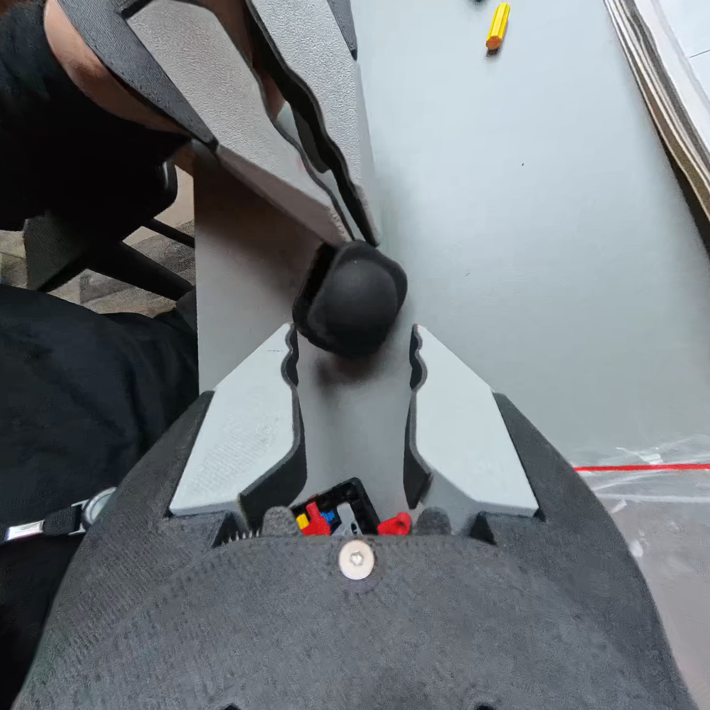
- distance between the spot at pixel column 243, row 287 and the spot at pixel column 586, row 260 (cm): 18.9
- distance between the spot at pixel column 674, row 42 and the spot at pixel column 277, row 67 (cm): 15.6
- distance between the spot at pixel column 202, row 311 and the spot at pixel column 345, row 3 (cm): 17.7
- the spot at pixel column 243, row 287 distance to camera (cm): 20.0
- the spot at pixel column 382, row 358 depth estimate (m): 0.160
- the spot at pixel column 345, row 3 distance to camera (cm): 10.5
